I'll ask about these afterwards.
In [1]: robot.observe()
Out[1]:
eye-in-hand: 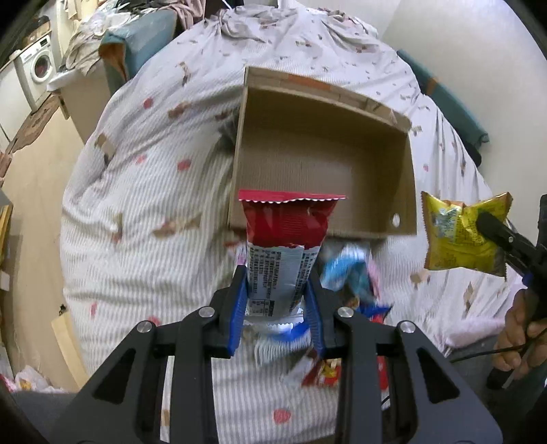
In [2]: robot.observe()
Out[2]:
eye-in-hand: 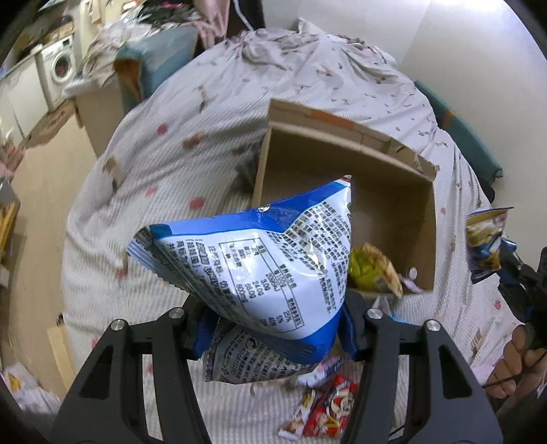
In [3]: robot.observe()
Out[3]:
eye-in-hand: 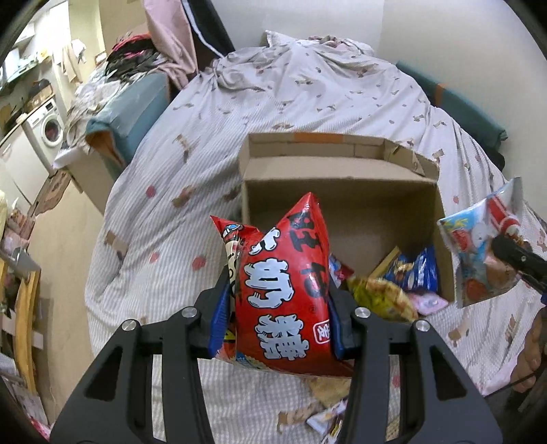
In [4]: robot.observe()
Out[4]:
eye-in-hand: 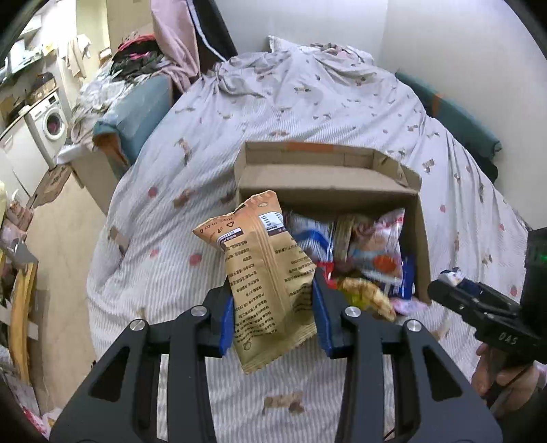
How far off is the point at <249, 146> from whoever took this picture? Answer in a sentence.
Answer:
Seen from the camera, the point at <249, 146> lies at a depth of 40.9 cm.
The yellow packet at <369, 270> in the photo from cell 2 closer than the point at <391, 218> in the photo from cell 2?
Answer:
yes
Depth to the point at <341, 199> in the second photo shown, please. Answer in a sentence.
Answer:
Along the camera's viewing axis, the point at <341, 199> in the second photo shown is 10.0 cm out.
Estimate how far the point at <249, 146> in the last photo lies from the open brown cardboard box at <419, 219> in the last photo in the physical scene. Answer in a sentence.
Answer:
A straight line from the open brown cardboard box at <419, 219> in the last photo to the point at <249, 146> in the last photo would be 34.3 cm long.
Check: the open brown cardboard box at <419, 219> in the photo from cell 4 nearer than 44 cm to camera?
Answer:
yes
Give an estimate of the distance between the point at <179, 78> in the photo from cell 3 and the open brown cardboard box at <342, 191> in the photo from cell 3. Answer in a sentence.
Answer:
The vector from the point at <179, 78> in the photo from cell 3 to the open brown cardboard box at <342, 191> in the photo from cell 3 has a length of 79.6 cm.
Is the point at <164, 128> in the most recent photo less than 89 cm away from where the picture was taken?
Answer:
yes
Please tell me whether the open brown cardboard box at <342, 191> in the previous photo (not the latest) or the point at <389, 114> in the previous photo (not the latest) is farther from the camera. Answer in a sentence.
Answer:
Comparing the point at <389, 114> in the previous photo (not the latest) and the open brown cardboard box at <342, 191> in the previous photo (not the latest), the more distant object is the point at <389, 114> in the previous photo (not the latest).
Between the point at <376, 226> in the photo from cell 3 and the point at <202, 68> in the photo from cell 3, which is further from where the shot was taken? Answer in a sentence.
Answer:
Between the point at <202, 68> in the photo from cell 3 and the point at <376, 226> in the photo from cell 3, the one lying at greater depth is the point at <202, 68> in the photo from cell 3.
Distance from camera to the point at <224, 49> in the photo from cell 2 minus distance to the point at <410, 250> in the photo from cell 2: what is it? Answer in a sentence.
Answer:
Compared with the point at <410, 250> in the photo from cell 2, the point at <224, 49> in the photo from cell 2 is farther from the lens by 31.3 cm.
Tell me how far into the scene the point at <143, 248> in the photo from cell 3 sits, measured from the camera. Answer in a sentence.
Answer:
The depth at the point at <143, 248> in the photo from cell 3 is 32.8 cm.
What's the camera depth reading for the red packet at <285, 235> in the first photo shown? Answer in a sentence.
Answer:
The depth at the red packet at <285, 235> in the first photo shown is 9.0 cm.
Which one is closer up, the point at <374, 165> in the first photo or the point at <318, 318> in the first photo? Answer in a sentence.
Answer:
Of the point at <374, 165> in the first photo and the point at <318, 318> in the first photo, the camera is closer to the point at <318, 318> in the first photo.
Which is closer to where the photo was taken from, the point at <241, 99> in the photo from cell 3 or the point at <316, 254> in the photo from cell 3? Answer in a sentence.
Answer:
Between the point at <241, 99> in the photo from cell 3 and the point at <316, 254> in the photo from cell 3, the one more in the foreground is the point at <316, 254> in the photo from cell 3.
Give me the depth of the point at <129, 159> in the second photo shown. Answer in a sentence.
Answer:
Seen from the camera, the point at <129, 159> in the second photo shown lies at a depth of 30.3 cm.
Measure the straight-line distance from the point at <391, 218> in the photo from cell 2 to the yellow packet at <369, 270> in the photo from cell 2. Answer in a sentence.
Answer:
Going straight from the point at <391, 218> in the photo from cell 2 to the yellow packet at <369, 270> in the photo from cell 2 covers 16.3 cm.
